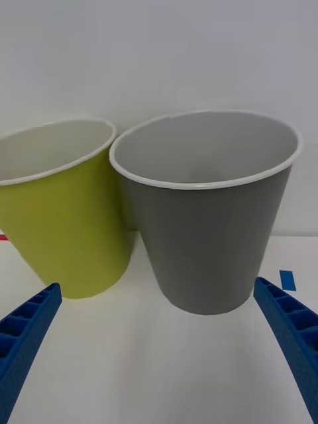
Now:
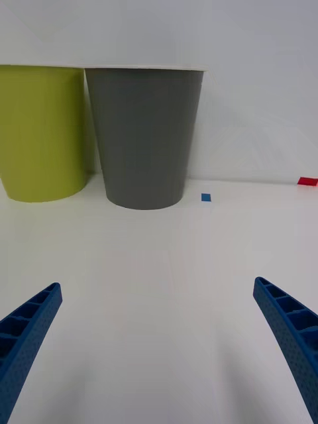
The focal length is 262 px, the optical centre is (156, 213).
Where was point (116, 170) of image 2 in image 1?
[169, 277]
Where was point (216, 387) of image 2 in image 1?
out of view
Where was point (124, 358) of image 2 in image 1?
out of view
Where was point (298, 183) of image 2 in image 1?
out of view
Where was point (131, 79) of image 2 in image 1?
[188, 200]
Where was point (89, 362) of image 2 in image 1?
out of view
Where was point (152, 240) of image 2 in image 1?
[223, 393]
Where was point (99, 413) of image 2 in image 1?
out of view
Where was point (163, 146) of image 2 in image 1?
[235, 259]
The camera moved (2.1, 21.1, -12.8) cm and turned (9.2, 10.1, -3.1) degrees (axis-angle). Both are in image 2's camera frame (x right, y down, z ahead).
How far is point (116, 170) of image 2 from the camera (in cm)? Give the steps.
Same point in image 1: (169, 277)
Lens distortion: small
With the camera's turn undone = (169, 277) rotated by (-9.2, -10.1, 3.1) degrees = (117, 324)
Parallax in y = 324 − 170 = 154 px
Pixels from centre = 324 − 213 = 111 px
Depth = (focal length × move down − pixels from centre × move ahead) ÷ parallax = (262 × 21.1 − 111 × (-12.8)) ÷ 154 = (5528.2 − (-1420.8)) ÷ 154 = 6949 ÷ 154 = 45.1 cm
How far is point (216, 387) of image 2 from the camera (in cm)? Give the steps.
Same point in image 1: out of view, so can't triangulate
Depth by eye ≈ 20.5 cm
